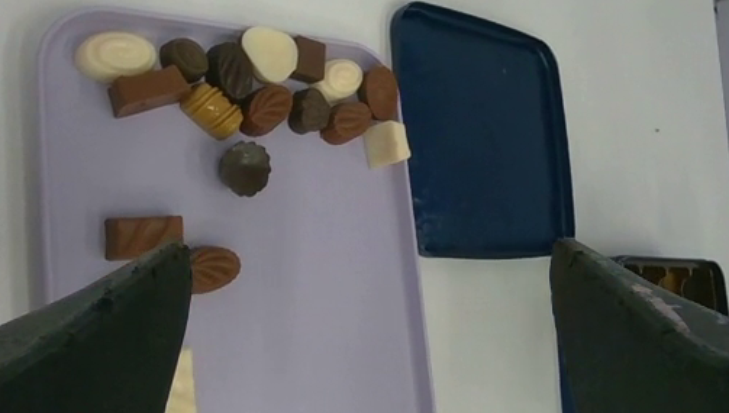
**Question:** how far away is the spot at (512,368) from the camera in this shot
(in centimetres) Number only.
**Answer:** 47.2

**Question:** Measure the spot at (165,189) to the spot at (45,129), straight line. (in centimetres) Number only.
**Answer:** 6.3

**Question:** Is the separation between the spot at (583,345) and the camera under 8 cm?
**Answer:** No

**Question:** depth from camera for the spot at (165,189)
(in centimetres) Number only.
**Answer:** 32.5

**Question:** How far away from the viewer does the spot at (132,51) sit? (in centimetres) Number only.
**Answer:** 30.9

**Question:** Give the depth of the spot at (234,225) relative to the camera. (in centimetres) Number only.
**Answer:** 34.6

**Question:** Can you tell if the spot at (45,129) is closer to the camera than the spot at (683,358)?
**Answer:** No

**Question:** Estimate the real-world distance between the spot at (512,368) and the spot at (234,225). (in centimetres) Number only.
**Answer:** 24.8

